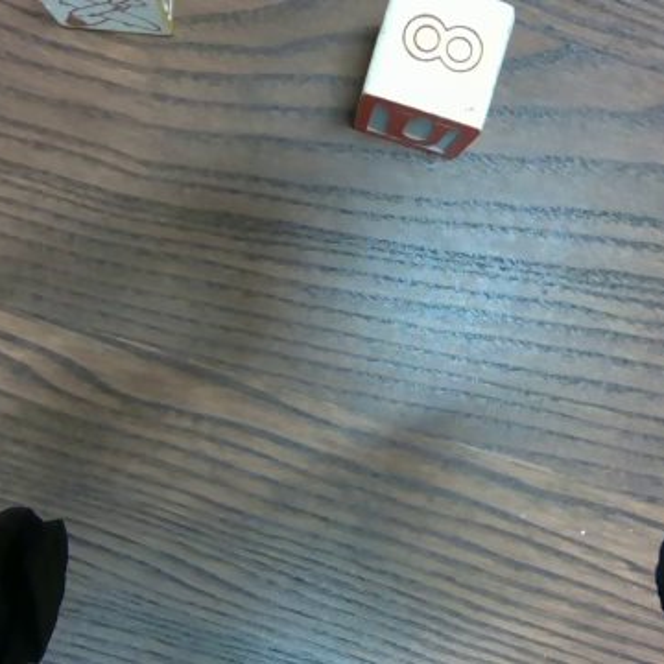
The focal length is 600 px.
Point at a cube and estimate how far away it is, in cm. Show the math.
Location: (441, 43)
Opposite edges: (376, 51), (494, 85)
Size in the image = sqrt((494 - 376)**2 + (85 - 51)**2) = 123 px
Real size ~ 2.9 cm
Distance from the camera = focal length * real size / size in the image = 600 * 2.9 / 123 = 14.1 cm
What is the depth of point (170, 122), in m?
0.167
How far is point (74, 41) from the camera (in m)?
0.165
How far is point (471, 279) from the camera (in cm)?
17.3
